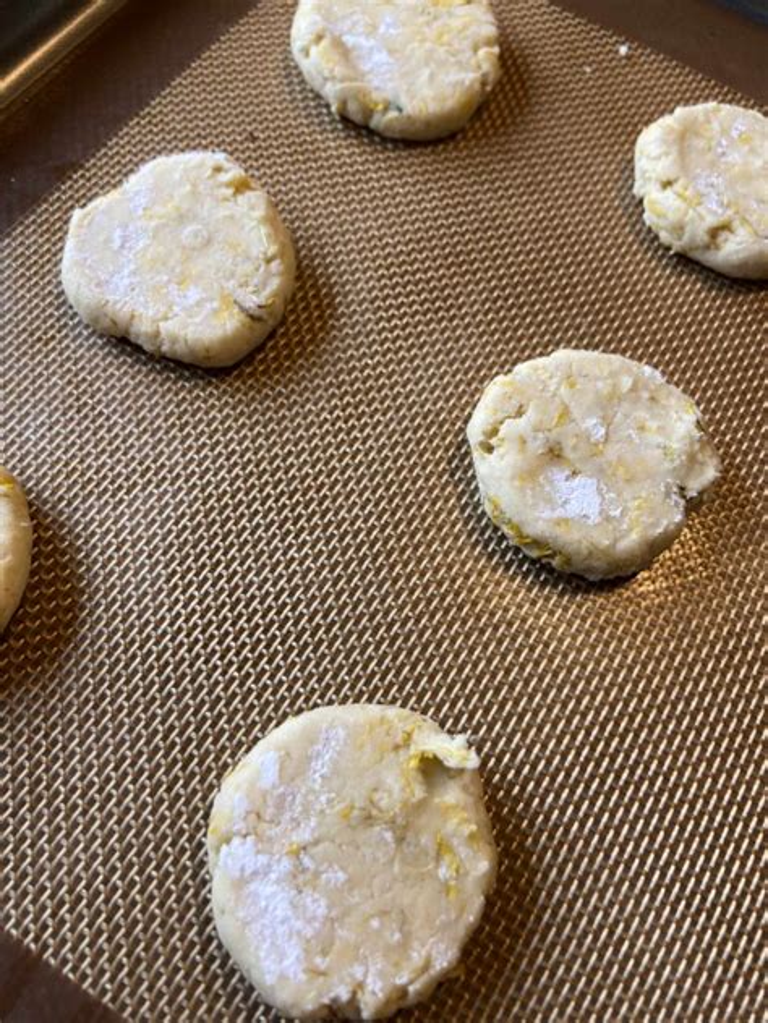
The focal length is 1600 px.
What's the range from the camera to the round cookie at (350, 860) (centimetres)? 30.1 centimetres
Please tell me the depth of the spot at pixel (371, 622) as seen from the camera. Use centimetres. 33.8 centimetres
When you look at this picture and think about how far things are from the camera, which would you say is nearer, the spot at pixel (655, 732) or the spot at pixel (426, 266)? the spot at pixel (655, 732)
